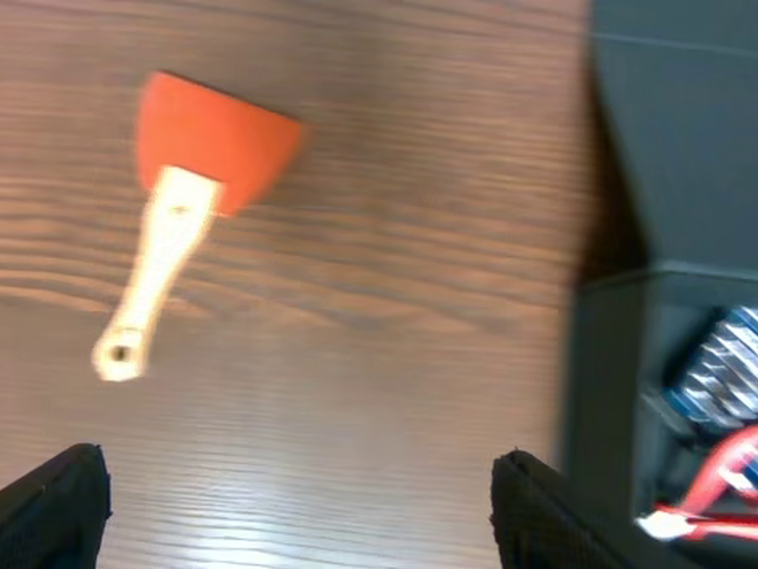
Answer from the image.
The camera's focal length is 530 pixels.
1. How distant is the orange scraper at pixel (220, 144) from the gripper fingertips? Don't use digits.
Two hundred sixty millimetres
